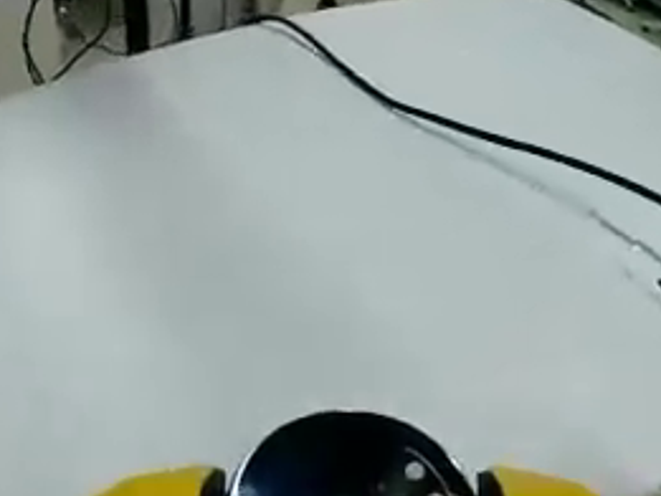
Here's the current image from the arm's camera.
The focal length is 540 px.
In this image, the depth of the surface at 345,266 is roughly 316 mm.
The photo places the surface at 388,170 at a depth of 389 mm.
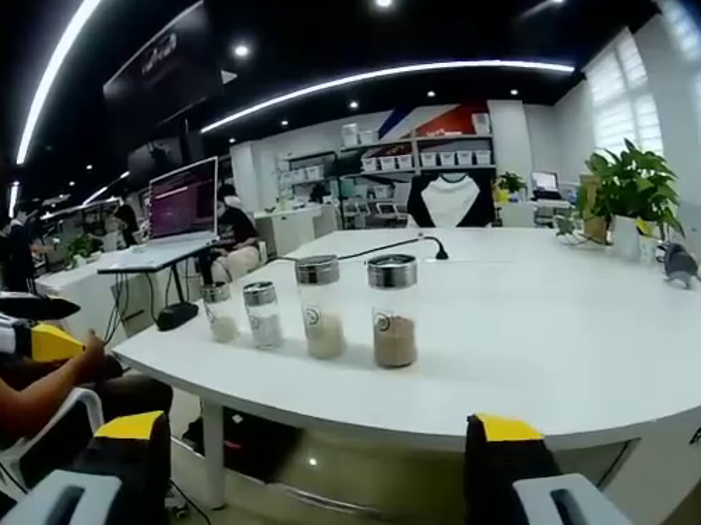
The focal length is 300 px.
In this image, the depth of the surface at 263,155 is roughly 5967 mm.
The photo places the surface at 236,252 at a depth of 2237 mm.
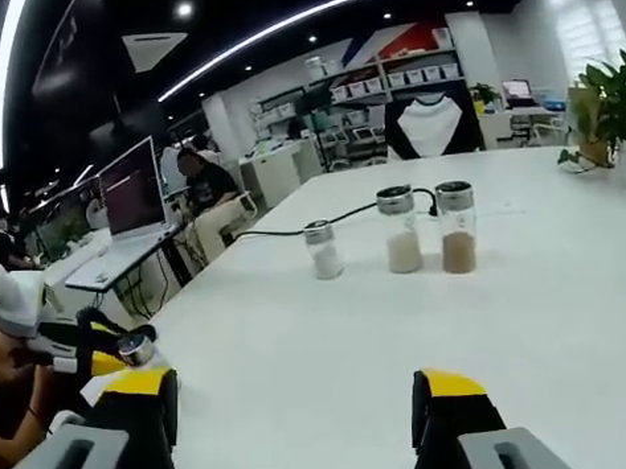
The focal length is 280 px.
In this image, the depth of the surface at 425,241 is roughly 480 mm.
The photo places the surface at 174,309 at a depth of 506 mm.
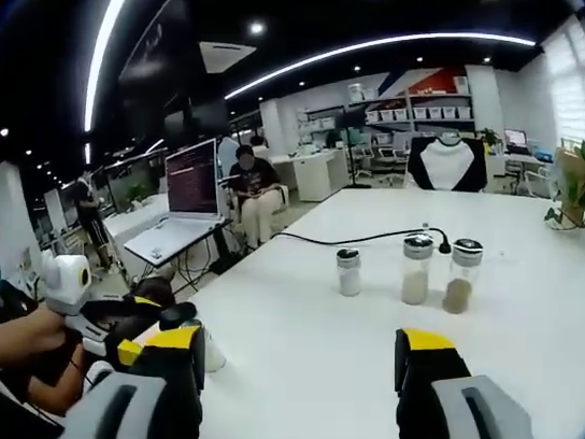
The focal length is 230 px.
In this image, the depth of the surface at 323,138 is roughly 5455 mm.
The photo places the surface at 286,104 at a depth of 5537 mm.
